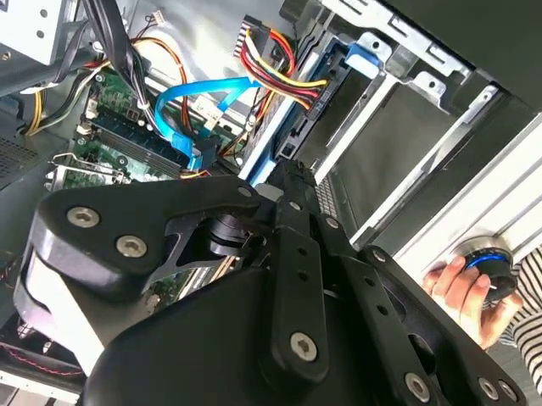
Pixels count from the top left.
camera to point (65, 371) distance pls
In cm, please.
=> Estimated at 30.5 cm.
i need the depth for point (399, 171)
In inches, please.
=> The camera is 9.3 in from point (399, 171).
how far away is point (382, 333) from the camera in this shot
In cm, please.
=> Close to 7.5 cm.
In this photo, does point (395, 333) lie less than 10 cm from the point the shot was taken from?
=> yes
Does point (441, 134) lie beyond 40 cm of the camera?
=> no
